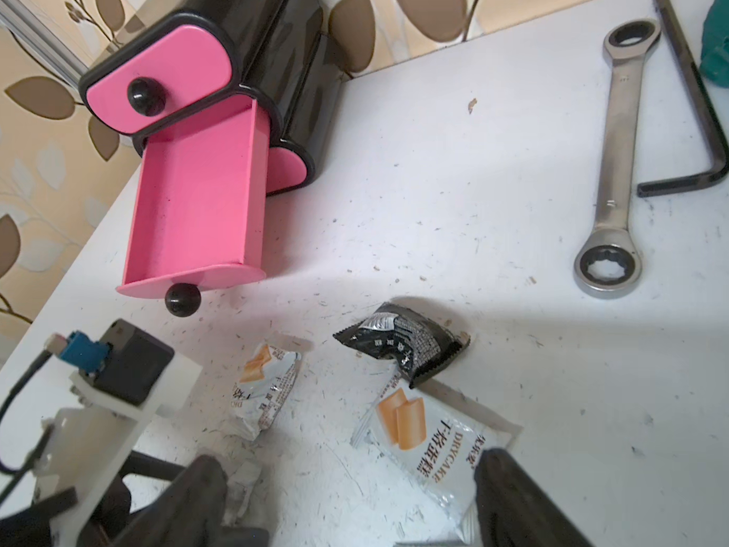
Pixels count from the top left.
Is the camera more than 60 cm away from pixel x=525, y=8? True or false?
false
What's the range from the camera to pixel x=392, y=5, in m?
about 0.404 m
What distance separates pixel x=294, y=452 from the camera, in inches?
about 9.9 in
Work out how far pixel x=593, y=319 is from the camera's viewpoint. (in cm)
about 21.6 cm
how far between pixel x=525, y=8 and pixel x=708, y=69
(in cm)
about 19.1 cm
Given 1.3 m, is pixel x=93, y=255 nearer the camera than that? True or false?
true
